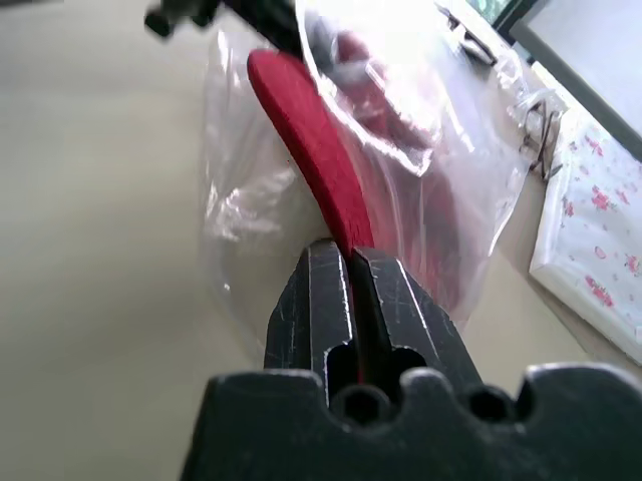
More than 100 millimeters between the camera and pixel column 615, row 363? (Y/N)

Y

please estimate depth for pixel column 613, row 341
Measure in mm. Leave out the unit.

292

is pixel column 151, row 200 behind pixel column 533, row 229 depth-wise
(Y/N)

N

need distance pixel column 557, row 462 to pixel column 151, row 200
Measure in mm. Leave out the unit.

218

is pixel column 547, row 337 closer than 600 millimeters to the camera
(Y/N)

Y

